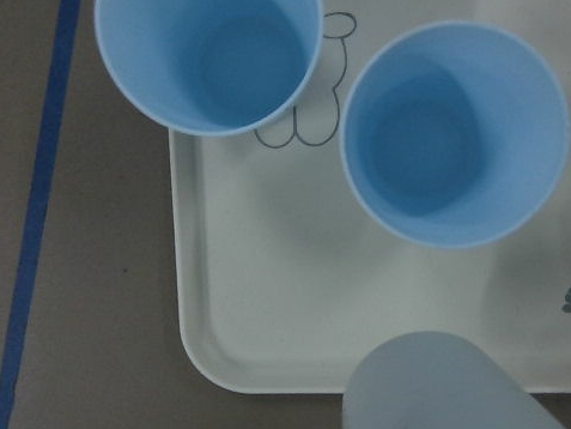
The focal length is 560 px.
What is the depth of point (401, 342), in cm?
18.3
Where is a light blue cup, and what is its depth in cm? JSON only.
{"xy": [455, 147], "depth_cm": 26.5}
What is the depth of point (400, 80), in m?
0.23
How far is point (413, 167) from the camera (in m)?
0.27
